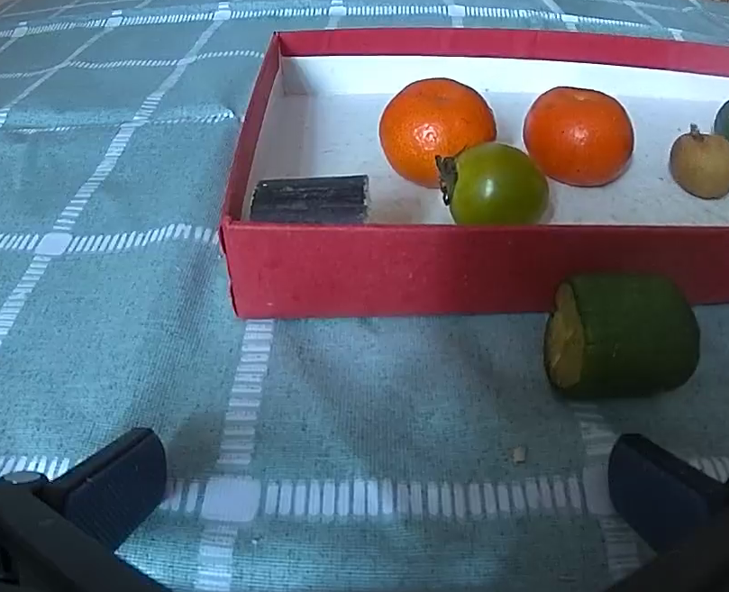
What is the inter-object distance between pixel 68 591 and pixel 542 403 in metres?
0.128

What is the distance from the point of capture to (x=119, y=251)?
0.226 m

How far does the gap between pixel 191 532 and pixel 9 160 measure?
22.9 cm

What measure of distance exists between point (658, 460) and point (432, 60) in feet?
0.853

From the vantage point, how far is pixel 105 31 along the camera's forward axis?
0.459m

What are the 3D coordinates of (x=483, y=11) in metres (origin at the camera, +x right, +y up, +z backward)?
(0.089, 0.214, -0.468)

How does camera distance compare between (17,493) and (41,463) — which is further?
(41,463)

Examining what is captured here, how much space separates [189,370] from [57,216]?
111 mm

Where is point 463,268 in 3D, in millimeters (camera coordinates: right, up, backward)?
(27, 8, -181)

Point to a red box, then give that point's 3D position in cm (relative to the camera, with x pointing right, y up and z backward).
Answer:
[497,269], at (3.7, 0.7, -18.2)

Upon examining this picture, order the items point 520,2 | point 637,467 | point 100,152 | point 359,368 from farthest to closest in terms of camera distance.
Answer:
point 520,2 → point 100,152 → point 359,368 → point 637,467

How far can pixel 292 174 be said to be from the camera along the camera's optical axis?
10.31 inches

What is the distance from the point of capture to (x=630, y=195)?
0.833ft

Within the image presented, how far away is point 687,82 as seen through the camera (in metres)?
0.331

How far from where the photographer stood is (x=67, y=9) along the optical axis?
1.786 feet

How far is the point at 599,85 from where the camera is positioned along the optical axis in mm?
331

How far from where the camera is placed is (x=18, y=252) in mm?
226

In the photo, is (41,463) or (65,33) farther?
(65,33)
